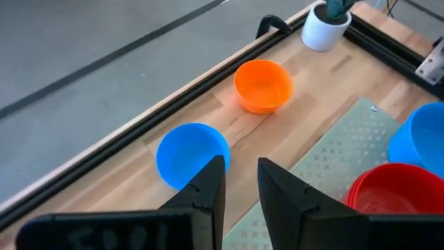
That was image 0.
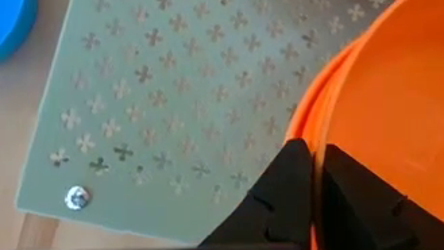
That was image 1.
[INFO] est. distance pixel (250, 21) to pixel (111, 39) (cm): 5.7
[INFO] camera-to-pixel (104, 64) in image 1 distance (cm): 18.4
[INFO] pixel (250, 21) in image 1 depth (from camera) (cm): 18.2
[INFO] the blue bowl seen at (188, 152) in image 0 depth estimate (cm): 41.2
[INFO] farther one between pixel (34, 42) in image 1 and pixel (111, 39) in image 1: pixel (34, 42) in image 1
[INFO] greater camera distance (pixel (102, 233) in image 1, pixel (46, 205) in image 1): pixel (102, 233) in image 1
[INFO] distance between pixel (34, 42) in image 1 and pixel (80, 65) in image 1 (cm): 15.8
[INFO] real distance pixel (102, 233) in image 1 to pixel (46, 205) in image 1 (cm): 14.5
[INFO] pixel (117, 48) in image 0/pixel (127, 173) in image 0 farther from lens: pixel (117, 48) in image 0
